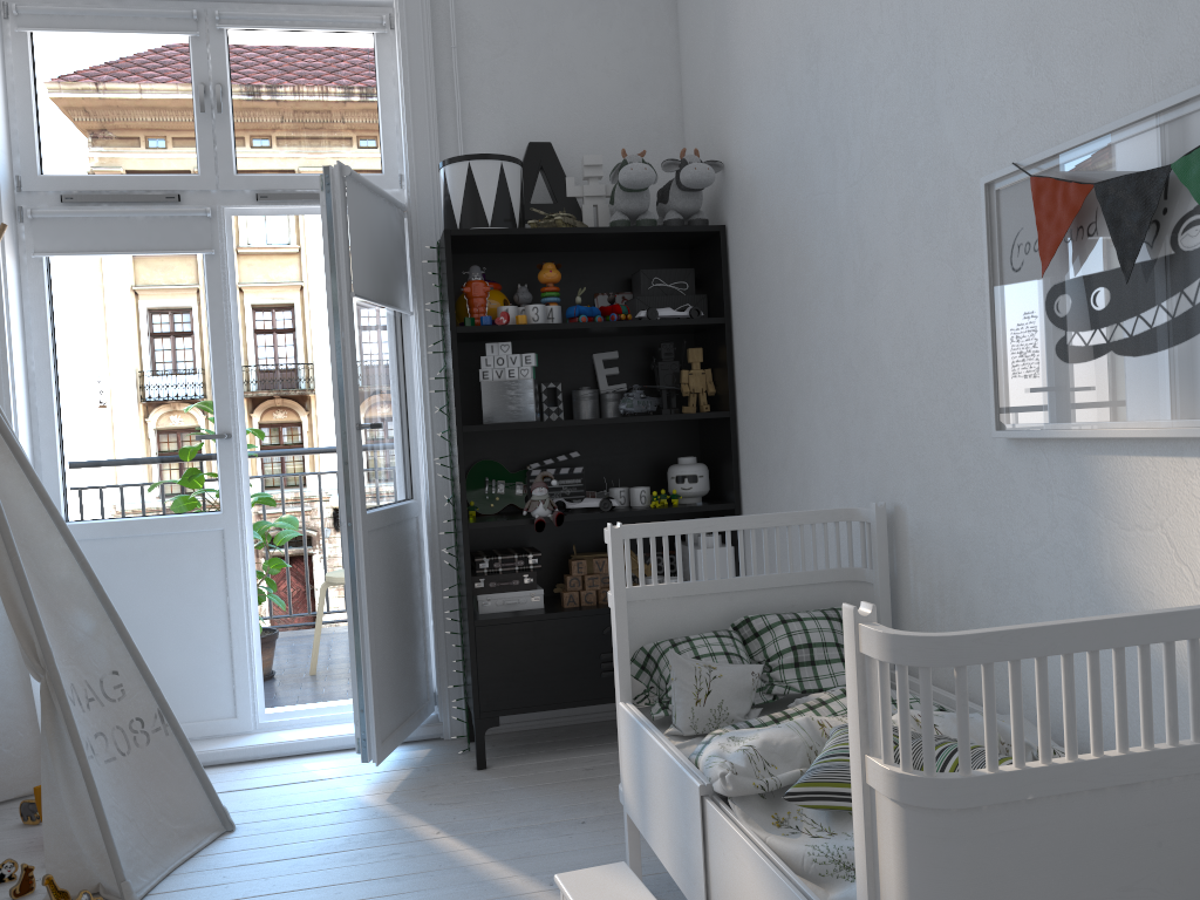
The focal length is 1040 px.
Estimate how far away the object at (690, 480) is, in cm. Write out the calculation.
Edges: (688, 456), (688, 505)
Real size ≈ 16.6 cm
Apparent size = 505 - 456 = 49 px
Distance = focal length · real size / apparent size = 1040 · 16.6 / 49 = 352.3 cm
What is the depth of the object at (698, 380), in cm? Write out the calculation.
Edges: (694, 347), (700, 411)
Real size ≈ 21.8 cm
Apparent size = √((700 - 694)² + (411 - 347)²) = 64 px
Distance = focal length · real size / apparent size = 1040 · 21.8 / 64 = 354.2 cm
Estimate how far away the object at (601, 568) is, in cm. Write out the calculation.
Edges: (564, 573), (650, 575)
Real size ≈ 29.3 cm
Apparent size = √((650 - 564)² + (575 - 573)²) = 86 px
Distance = focal length · real size / apparent size = 1040 · 29.3 / 86 = 354.3 cm
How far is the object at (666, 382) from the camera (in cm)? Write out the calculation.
Edges: (662, 342), (676, 413)
Real size ≈ 24.6 cm
Apparent size = √((676 - 662)² + (413 - 342)²) = 72 px
Distance = focal length · real size / apparent size = 1040 · 24.6 / 72 = 355.3 cm
